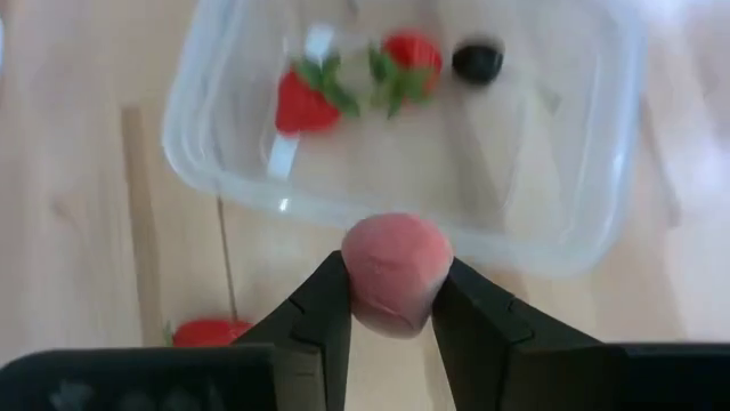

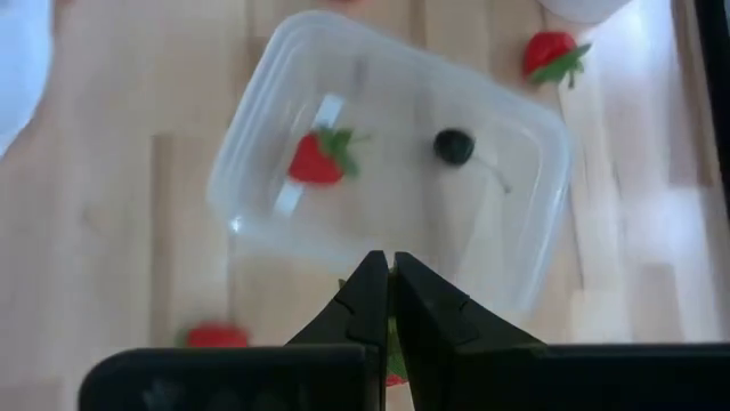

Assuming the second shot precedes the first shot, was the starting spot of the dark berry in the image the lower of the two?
yes
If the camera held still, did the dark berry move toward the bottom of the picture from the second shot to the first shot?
no
